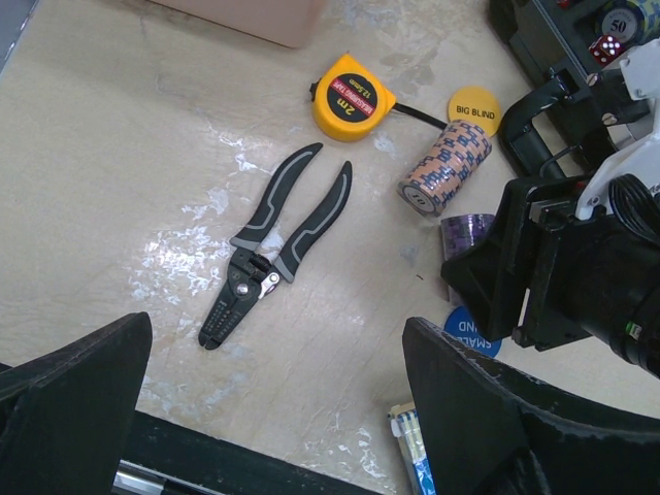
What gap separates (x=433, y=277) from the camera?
36.5cm

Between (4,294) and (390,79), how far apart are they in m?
0.340

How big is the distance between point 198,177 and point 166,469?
0.216 metres

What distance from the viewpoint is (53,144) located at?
0.316 m

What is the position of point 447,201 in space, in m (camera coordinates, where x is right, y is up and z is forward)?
(0.087, 0.034, 0.339)

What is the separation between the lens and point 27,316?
0.981 feet

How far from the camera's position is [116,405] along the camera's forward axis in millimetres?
113

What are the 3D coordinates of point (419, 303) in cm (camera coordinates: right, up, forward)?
(7.0, -4.5, 36.0)

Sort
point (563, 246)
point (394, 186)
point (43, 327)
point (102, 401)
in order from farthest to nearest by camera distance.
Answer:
point (394, 186) > point (43, 327) > point (563, 246) > point (102, 401)

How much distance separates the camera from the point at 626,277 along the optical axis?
8.37 inches

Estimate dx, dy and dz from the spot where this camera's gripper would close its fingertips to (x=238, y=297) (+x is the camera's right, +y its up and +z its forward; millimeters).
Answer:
(-49, -12, 175)

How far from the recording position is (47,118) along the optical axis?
31.8 cm

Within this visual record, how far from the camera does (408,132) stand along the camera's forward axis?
1.233 ft

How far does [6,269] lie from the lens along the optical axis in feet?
0.983

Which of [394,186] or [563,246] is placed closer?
[563,246]

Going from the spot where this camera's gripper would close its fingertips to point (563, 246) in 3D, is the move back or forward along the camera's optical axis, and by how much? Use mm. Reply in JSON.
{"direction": "forward", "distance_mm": 81}

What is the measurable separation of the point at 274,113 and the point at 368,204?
0.105 metres

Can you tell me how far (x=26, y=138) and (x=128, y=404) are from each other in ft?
0.931

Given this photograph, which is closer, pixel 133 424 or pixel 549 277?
pixel 549 277

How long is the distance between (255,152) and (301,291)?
0.115 m

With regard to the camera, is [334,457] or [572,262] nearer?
[572,262]

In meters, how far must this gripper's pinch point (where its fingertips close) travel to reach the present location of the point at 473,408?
0.073

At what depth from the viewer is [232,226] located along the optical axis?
336mm

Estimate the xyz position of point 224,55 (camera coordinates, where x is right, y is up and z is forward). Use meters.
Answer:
(-0.085, 0.154, 0.351)

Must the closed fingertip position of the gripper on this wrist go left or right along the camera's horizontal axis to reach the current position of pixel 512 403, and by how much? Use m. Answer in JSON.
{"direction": "right", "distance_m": 0.050}

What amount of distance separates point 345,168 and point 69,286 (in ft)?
0.733

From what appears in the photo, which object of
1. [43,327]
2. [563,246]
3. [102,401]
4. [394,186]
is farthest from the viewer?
[394,186]
